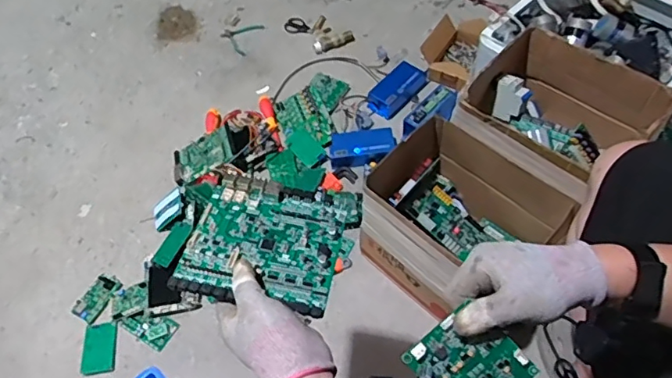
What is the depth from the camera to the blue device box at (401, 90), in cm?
138.4
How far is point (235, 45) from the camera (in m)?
1.585
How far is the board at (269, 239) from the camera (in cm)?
56.2
